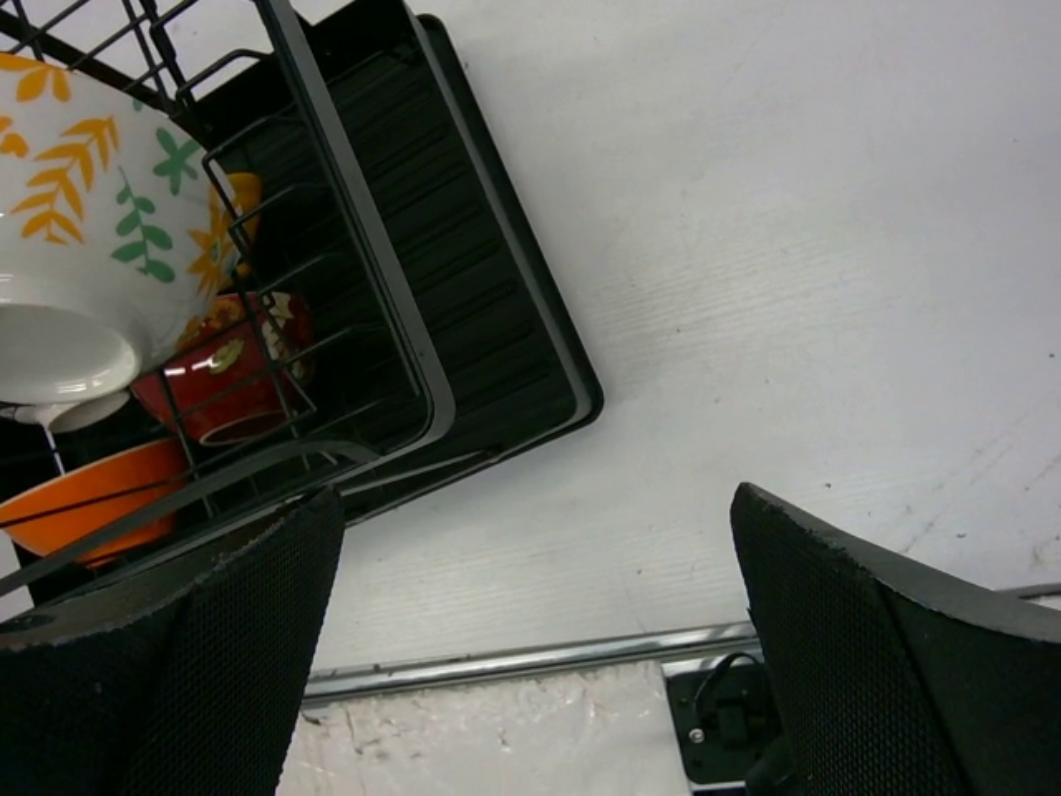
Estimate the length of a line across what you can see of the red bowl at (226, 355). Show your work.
Physical size ≈ 10.5 cm
Edge pixels: (186, 431), (302, 301)
Apparent size = √((302 − 186)² + (431 − 301)²) = 174 px
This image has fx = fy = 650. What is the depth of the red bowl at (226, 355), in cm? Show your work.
Distance from the camera = focal length × physical size / apparent size = 650 × 10.5 / 174 = 39.2 cm
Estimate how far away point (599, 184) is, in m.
0.454
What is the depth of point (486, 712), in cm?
47.0
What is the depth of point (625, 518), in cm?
45.3
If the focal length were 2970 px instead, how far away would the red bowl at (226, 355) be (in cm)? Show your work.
Distance from the camera = focal length × physical size / apparent size = 2970 × 10.5 / 174 = 179.2 cm
